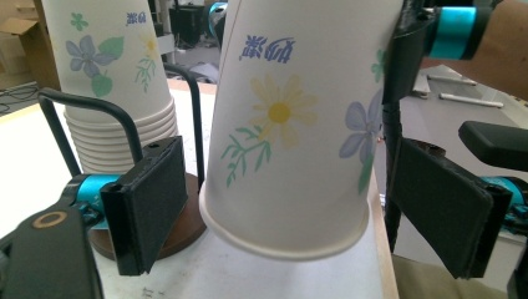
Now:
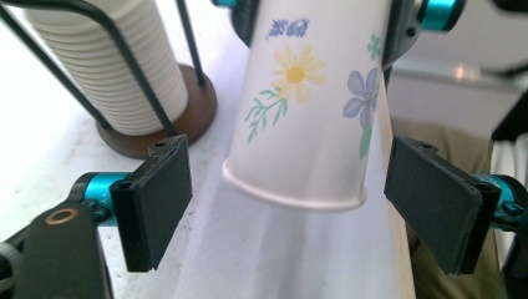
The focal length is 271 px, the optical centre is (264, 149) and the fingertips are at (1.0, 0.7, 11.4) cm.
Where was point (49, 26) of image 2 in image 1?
[79, 122]
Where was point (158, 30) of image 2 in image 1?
[172, 133]
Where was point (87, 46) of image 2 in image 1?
[106, 141]
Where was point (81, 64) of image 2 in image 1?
[95, 155]
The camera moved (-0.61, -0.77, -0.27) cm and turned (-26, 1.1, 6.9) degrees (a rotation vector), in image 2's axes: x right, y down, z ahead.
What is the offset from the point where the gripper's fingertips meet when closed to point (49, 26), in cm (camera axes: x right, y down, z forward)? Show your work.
In image 1: (79, 122)
Lens distortion: small
With the camera's turn undone = (79, 122) rotated by (26, -1.1, -6.9) degrees = (33, 10)
Disparity in x = 33 − 49 = -16 px
Pixels from centre = 33 − 264 = -231 px
Depth = (focal length × move right − pixels from centre × move ahead) ÷ disparity = (271 × (-0.61) − (-231) × (-0.27)) ÷ (-16) = (-165.31 − 62.37) ÷ (-16) = -227.68 ÷ (-16) = 14.2 cm
Right of the camera = (x − centre x) × depth ÷ focal length = (49 − 264) × 14.2 ÷ 271 = -11.3 cm
Down from the camera = (y − centre y) × depth ÷ focal length = (26 − 149) × 14.2 ÷ 271 = -6.4 cm
From the fingertips = (right, down, depth) − fingertips = (-11.3, -6.4, 14.2) − (1.0, 0.7, 11.4) = (-12.3, -7.1, 2.8) cm
Is that point where the fingertips would close? no
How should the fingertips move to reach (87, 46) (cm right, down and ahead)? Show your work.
In image 1: (106, 141)
Lens distortion: small
With the camera's turn undone = (106, 141) rotated by (26, -1.1, -6.9) degrees = (73, 30)
Disparity in y = 30 − 46 = -16 px
Pixels from centre = 30 − 149 = -119 px
Depth = (focal length × move down − pixels from centre × move ahead) ÷ disparity = (271 × (-0.77) − (-119) × (-0.27)) ÷ (-16) = (-208.67 − 32.13) ÷ (-16) = -240.8 ÷ (-16) = 15.1 cm
Right of the camera = (x − centre x) × depth ÷ focal length = (87 − 264) × 15.1 ÷ 271 = -9.9 cm
Down from the camera = (y − centre y) × depth ÷ focal length = (46 − 149) × 15.1 ÷ 271 = -5.7 cm
From the fingertips = (right, down, depth) − fingertips = (-9.9, -5.7, 15.1) − (1.0, 0.7, 11.4) = (-10.9, -6.4, 3.7) cm
Is that point where the fingertips would close? no
